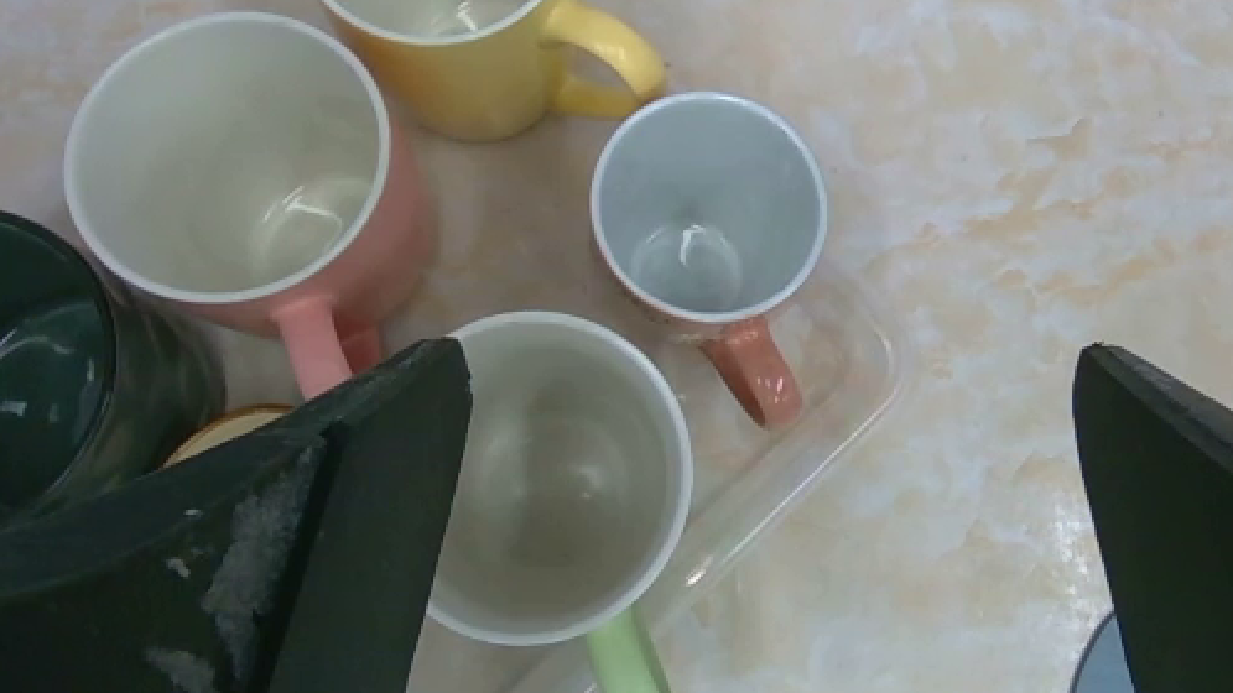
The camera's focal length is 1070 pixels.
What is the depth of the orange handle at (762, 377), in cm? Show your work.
Physical size: about 3.4 cm
Opposite edges: (728, 326), (791, 421)
Size in pixels = sqrt((791 - 728)^2 + (421 - 326)^2) = 114 px
Depth = focal length * physical size / size in pixels = 1070 * 3.4 / 114 = 31.9 cm
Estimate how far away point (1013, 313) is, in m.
0.400
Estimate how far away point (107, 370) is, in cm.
27.3
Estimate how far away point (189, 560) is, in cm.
7.9
